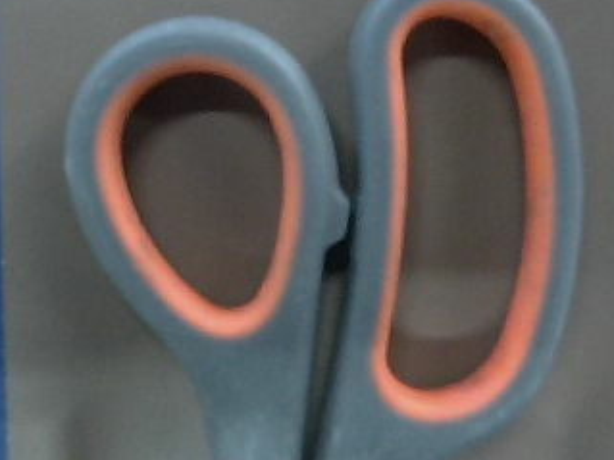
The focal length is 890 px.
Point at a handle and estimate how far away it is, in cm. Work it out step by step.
Position in the image: (387, 428)
Opposite edges: (350, 297), (562, 321)
Span in the image = sqrt((562 - 350)**2 + (321 - 297)**2) = 213 px
Physical span ~ 3.5 cm
Distance from the camera = focal length * physical span / span in the image = 890 * 3.5 / 213 = 14.6 cm
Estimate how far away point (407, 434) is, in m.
0.139
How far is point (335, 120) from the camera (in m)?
0.143
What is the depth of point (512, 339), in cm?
14.3
